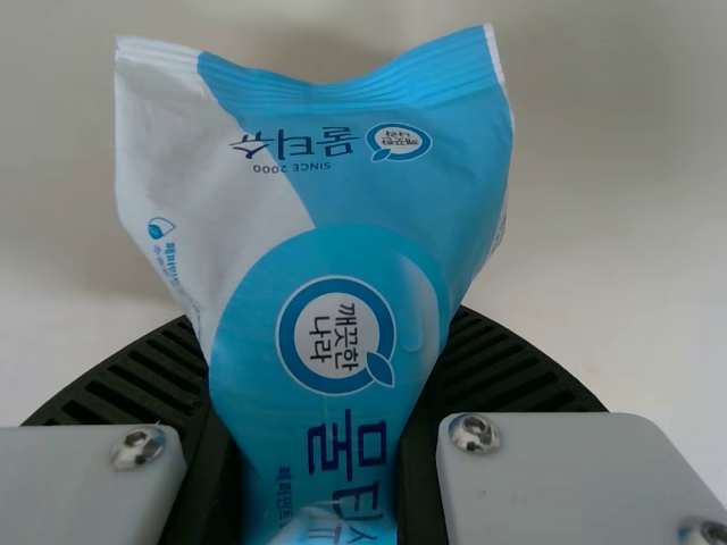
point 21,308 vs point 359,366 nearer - Point 359,366
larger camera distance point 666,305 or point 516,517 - Point 666,305
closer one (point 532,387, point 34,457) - Point 34,457
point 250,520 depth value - 0.08 metres
